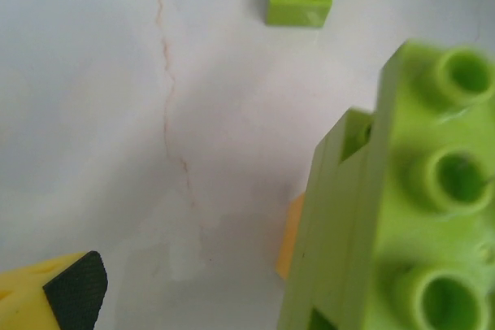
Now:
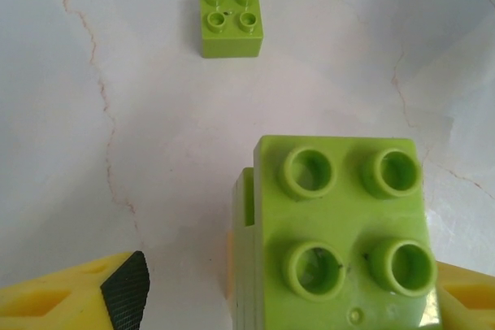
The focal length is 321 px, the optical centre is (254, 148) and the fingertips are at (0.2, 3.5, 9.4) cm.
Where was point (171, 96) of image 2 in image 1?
[232, 61]
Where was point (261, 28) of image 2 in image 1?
out of view
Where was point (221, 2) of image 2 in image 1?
out of view
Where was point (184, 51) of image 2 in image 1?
[248, 17]
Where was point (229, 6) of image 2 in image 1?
out of view
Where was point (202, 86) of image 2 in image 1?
[264, 54]
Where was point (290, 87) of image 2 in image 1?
[355, 61]
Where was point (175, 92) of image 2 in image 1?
[236, 57]
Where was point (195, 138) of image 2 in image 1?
[254, 106]
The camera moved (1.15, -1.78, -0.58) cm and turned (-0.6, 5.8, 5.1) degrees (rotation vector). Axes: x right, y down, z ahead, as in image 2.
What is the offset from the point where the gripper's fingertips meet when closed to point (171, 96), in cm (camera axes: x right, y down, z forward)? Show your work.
Same point in image 1: (232, 61)
Lens distortion: small
Corrected for the turn = (232, 61) rotated by (0.6, -5.8, -5.1) degrees = (191, 60)
Shift in y = 60 - 96 = -36 px
Pixels from centre = 60 - 148 = -88 px
Depth = (focal length × move down - pixels from centre × move ahead) / shift = (321 × (-1.78) - (-88) × (-0.58)) / (-36) = (-571.38 - 51.04) / (-36) = -622.42 / (-36) = 17.3 cm
Right of the camera = (x - centre x) × depth / focal length = (171 - 254) × 17.3 / 321 = -4.5 cm
Down from the camera = (y - centre y) × depth / focal length = (96 - 148) × 17.3 / 321 = -2.8 cm
From the fingertips = (right, down, depth) - fingertips = (-4.5, -2.8, 17.3) - (0.2, 3.5, 9.4) = (-4.7, -6.3, 7.9) cm
Between the fingers? no
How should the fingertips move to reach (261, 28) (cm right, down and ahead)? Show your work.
Same point in image 1: out of view, so can't triangulate
Depth ≈ 16.6 cm
Right of the camera = (x - centre x) × depth / focal length = (261 - 254) × 16.6 / 321 = 0.4 cm
Down from the camera = (y - centre y) × depth / focal length = (28 - 148) × 16.6 / 321 = -6.2 cm
From the fingertips = (right, down, depth) - fingertips = (0.4, -6.2, 16.6) - (0.2, 3.5, 9.4) = (0.2, -9.7, 7.2) cm
Between the fingers? no
